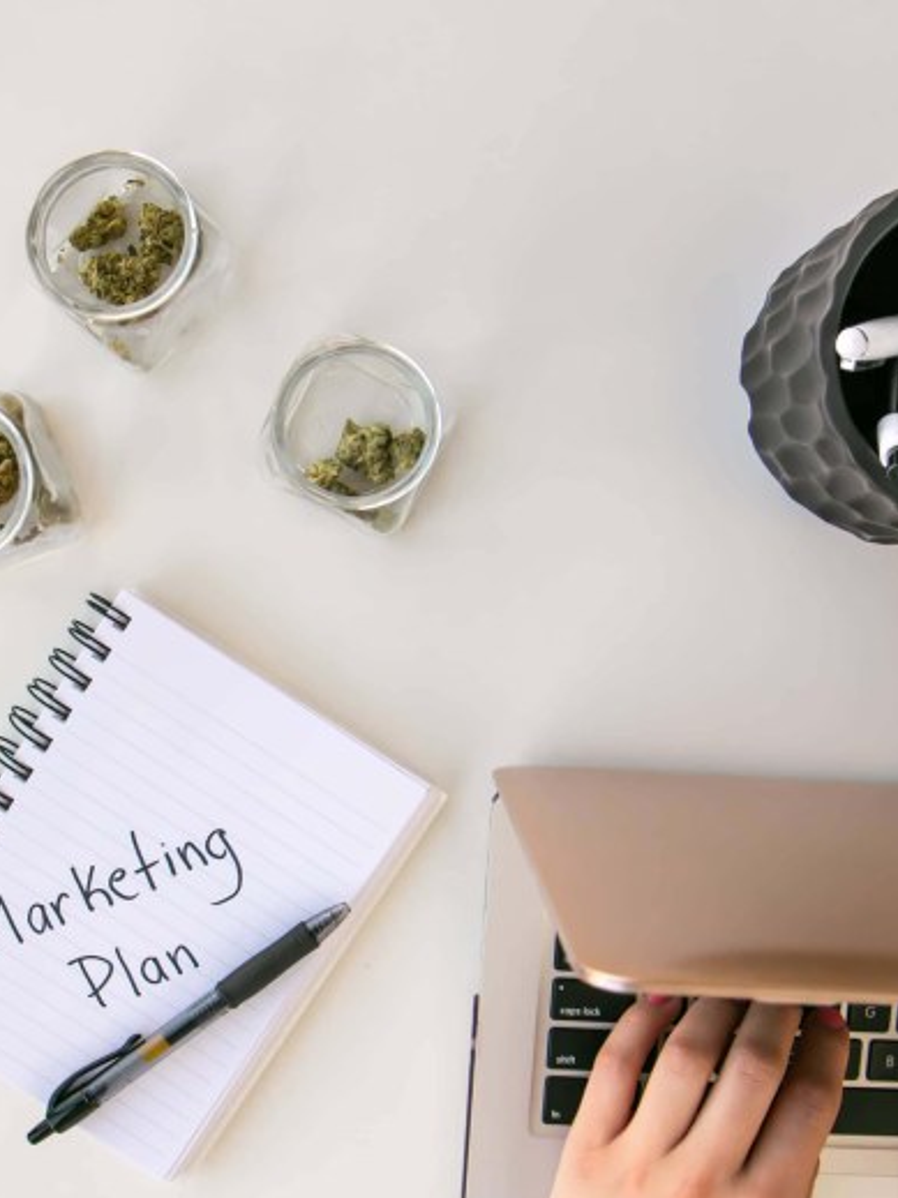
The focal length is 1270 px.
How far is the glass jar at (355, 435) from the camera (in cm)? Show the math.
Edge pixels: (277, 389), (435, 463)
Real size across the view ≈ 8.7 cm
Size in pixels = sqrt((435 - 277)^2 + (463 - 389)^2) = 174 px
Depth = focal length * real size / size in pixels = 1270 * 8.7 / 174 = 63.5 cm
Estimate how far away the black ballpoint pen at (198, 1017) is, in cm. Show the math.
Edge pixels: (27, 1134), (346, 904)
Real size across the view ≈ 20.1 cm
Size in pixels = sqrt((346 - 27)^2 + (1134 - 904)^2) = 393 px
Depth = focal length * real size / size in pixels = 1270 * 20.1 / 393 = 65.0 cm
